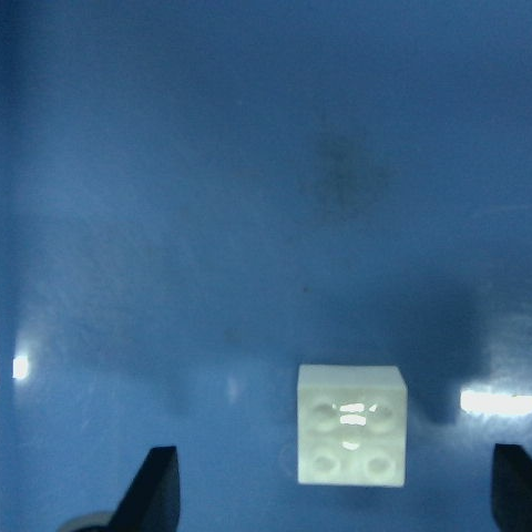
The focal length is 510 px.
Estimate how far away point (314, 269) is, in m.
0.167
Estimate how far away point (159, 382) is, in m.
0.177
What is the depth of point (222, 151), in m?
0.163
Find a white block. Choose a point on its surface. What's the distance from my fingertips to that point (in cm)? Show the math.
Where the fingertips would meet: pixel (337, 452), depth ≈ 16.0 cm
White block: pixel (350, 405), depth ≈ 15.3 cm
Forward = object depth − fingertip depth = 15.3 − 16.0 = -0.7 cm
Right of the fingertips ≈ 0.3 cm
Down from the fingertips ≈ -1.7 cm
Distance = √(forward² + right² + down²) = √((-0.7)² + 0.3² + (-1.7)²) = 1.9 cm
